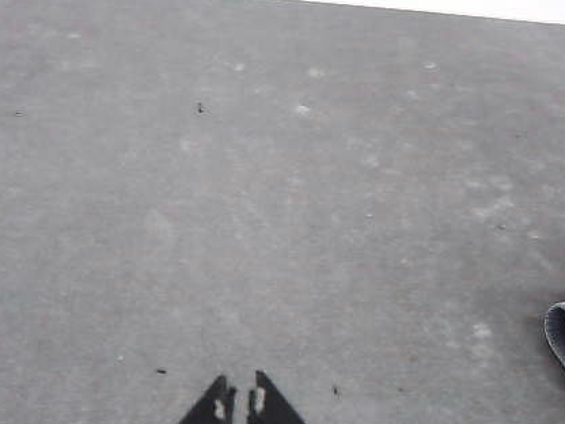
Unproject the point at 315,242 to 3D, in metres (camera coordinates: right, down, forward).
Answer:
(0.018, 0.017, 0.340)

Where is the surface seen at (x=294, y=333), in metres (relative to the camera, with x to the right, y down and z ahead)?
(0.005, 0.056, 0.280)

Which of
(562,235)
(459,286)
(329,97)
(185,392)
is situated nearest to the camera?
(185,392)

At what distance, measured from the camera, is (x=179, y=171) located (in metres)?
0.381

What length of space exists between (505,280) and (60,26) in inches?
17.18

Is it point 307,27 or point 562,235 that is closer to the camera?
point 562,235

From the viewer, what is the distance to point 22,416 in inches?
8.81

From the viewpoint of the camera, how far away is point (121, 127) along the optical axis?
418 mm

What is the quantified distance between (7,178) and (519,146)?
1.161ft

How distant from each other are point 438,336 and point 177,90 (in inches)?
11.13

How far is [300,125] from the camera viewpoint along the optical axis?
455 millimetres

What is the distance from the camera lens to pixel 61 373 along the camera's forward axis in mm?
243

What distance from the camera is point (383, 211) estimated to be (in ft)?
1.227

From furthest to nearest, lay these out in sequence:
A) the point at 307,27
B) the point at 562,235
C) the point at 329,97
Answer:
1. the point at 307,27
2. the point at 329,97
3. the point at 562,235

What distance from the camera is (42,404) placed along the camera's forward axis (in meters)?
0.230

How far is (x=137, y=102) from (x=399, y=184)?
0.647 ft

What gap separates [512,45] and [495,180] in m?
0.297

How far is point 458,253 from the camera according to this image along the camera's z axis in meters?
0.349

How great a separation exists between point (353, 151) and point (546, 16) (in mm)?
422

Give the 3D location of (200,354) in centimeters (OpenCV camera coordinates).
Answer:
(-3.5, 6.1, 26.1)

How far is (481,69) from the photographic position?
59.3 cm

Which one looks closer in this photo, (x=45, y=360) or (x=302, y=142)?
(x=45, y=360)
